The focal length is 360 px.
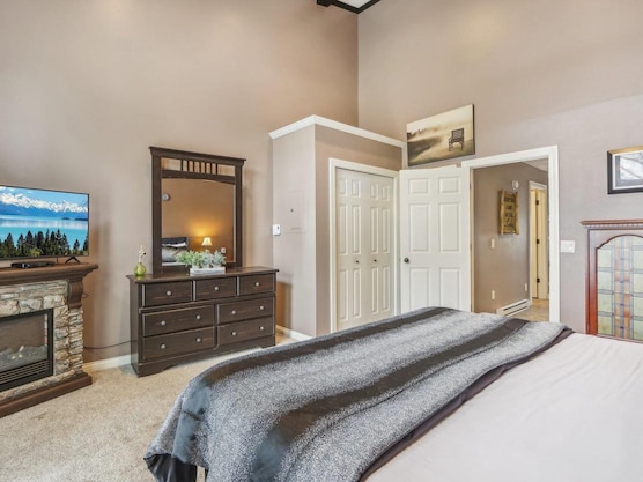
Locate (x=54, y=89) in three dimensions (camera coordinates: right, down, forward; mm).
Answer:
(-2242, -1273, 2881)

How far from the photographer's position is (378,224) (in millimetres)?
4543

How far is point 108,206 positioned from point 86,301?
34.1 inches

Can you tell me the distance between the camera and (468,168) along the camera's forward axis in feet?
13.7

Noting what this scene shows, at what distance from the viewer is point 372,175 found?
4480 mm

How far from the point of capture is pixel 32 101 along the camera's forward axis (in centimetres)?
278

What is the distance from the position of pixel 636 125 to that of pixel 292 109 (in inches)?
136

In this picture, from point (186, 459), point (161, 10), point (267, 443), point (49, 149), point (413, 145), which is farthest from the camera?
point (413, 145)

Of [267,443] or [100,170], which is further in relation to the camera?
[100,170]

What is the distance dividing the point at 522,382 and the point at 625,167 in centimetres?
292

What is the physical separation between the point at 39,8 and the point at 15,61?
512 mm

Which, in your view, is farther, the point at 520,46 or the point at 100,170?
the point at 520,46

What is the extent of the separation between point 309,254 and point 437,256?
1560 millimetres

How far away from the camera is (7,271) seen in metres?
2.28

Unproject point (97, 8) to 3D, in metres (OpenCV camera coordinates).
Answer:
(-2.01, -2.09, 3.10)

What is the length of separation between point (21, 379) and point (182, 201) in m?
1.93

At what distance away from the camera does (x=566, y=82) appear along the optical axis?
3519 mm

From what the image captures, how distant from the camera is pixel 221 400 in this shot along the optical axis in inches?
44.1

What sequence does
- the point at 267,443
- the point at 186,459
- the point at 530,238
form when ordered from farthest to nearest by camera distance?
the point at 530,238 > the point at 186,459 > the point at 267,443

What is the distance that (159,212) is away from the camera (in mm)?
3401

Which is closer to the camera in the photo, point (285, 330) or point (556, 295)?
point (556, 295)

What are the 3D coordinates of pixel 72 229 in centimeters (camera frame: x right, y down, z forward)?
(-199, -9, 275)

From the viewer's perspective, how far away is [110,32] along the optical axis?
10.4ft
